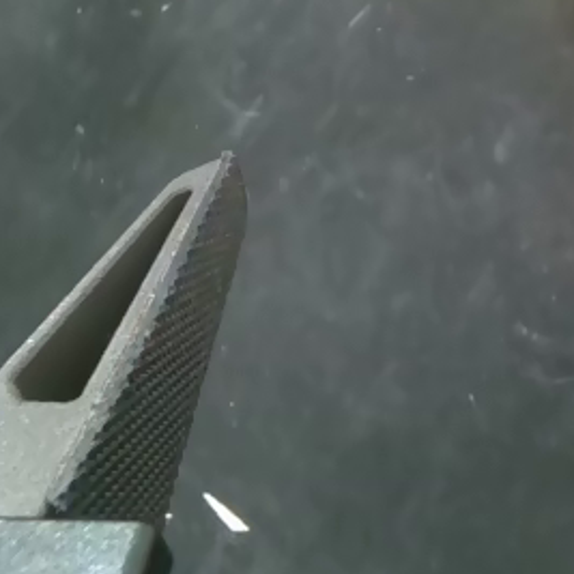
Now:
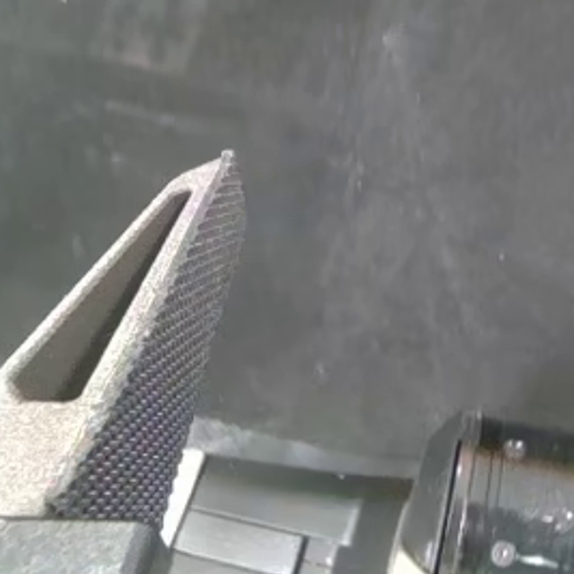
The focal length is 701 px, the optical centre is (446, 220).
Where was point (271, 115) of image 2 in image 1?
out of view
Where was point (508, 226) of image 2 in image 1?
out of view
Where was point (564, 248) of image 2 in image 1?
out of view
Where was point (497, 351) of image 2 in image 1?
out of view
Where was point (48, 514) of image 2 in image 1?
on the gripper
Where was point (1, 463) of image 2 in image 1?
on the gripper
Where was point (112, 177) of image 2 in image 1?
out of view
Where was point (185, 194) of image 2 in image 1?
on the gripper
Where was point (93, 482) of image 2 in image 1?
on the gripper
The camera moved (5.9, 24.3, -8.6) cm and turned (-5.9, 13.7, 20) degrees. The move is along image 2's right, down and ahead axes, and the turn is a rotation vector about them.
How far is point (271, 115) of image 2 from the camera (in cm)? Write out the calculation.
In image 1: out of view, so can't triangulate
Depth ≈ 32.8 cm
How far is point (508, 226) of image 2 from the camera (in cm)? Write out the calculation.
In image 1: out of view, so can't triangulate
Depth ≈ 31.3 cm
